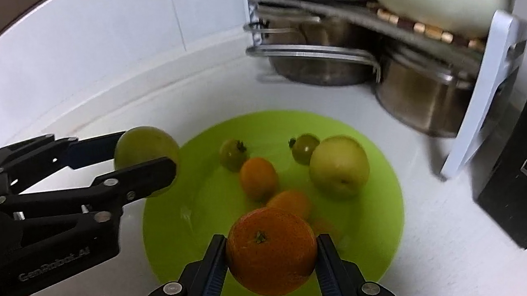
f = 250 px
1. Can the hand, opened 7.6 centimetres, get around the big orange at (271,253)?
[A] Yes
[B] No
[A] Yes
